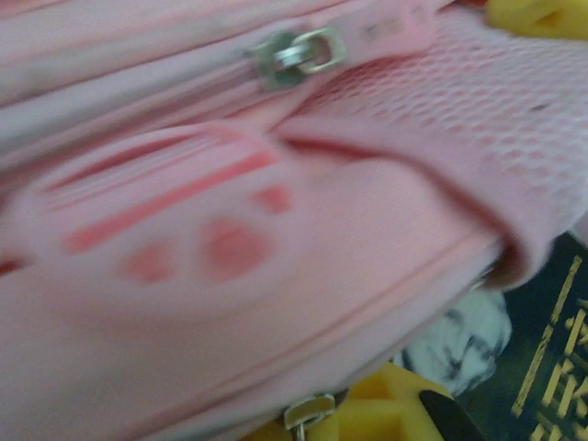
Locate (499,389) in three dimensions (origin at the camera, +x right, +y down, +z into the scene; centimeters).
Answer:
(9.9, 8.3, 17.4)

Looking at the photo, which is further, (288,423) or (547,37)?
(547,37)

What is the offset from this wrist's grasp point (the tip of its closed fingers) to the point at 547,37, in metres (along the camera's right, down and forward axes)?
(0.057, -0.077, -0.010)

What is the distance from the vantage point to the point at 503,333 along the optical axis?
0.188 meters

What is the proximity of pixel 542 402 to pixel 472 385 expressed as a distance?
4.0 cm

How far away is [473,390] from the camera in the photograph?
0.169 meters

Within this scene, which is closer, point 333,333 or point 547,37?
point 333,333

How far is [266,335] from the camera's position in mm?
52

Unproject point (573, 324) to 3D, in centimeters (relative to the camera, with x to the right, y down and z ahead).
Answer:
(15.9, 6.1, 20.4)

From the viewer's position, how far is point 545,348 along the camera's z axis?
0.192 metres

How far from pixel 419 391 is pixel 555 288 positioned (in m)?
0.200

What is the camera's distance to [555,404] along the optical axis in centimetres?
17.9

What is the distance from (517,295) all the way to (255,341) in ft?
0.658

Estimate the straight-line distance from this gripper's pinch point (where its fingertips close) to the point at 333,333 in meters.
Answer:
0.044

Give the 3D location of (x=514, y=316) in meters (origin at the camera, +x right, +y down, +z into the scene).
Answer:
(0.120, 0.053, 0.195)

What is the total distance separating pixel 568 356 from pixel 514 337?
0.035 meters

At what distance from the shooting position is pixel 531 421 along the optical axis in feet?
0.562

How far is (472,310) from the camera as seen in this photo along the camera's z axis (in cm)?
18.8

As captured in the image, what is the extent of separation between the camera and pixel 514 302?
7.82 inches

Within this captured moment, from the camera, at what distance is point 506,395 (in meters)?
0.173
